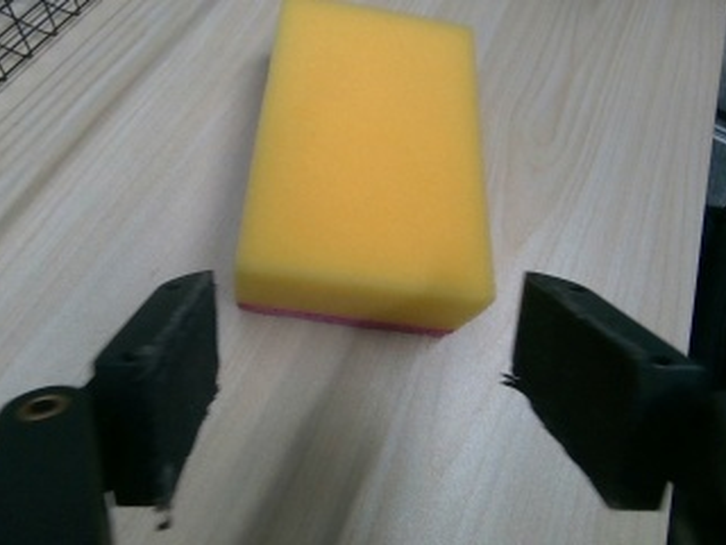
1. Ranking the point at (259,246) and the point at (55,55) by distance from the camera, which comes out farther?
The point at (55,55).
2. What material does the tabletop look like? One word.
Wood
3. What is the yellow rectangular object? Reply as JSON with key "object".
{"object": "sponge"}
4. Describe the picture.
A yellow sponge with a thin dark pink bottom layer lies on a light wood-grain surface between two black gripper fingers, with a bit of black wire mesh in the top left corner.
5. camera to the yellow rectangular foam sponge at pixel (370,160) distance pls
0.14 meters.
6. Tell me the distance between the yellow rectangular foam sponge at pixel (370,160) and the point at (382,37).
0.05 meters.
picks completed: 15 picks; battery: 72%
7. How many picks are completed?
15 picks
